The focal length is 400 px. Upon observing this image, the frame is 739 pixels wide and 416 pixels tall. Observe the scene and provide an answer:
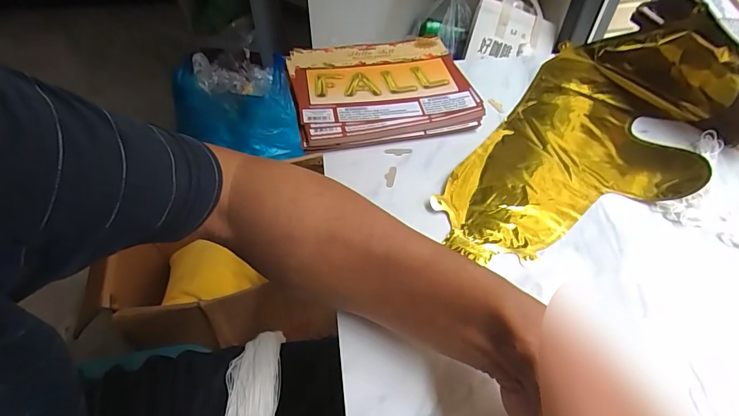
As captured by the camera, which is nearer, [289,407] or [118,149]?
[118,149]

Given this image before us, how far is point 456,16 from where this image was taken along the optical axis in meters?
0.94

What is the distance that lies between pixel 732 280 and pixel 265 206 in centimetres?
36.7

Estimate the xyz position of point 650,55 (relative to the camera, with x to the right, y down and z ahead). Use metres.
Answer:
(0.324, -0.175, 0.462)

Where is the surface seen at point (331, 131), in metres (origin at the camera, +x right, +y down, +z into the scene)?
(-0.039, -0.078, 0.411)

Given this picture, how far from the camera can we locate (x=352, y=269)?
0.814 ft

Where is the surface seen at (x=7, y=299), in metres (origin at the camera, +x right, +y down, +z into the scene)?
(-0.184, 0.047, 0.205)

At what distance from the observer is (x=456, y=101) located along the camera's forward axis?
0.44 m

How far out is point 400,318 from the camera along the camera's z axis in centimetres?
25.1

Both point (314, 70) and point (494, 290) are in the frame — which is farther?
point (314, 70)

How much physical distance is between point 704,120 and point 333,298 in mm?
453

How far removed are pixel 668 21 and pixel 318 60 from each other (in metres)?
0.39

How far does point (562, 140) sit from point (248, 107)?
30.99 inches

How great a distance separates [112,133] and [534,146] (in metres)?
0.38

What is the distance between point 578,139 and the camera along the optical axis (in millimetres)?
434

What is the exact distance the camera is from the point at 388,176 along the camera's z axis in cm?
39.2

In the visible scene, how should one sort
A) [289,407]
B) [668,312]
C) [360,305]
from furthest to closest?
1. [289,407]
2. [668,312]
3. [360,305]

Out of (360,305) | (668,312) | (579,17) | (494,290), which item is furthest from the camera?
(579,17)

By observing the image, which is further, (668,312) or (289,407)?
(289,407)

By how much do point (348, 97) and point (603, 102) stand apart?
0.30m

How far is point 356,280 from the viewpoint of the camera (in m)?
0.25

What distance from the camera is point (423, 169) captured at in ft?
1.33

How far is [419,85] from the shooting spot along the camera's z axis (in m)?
0.47
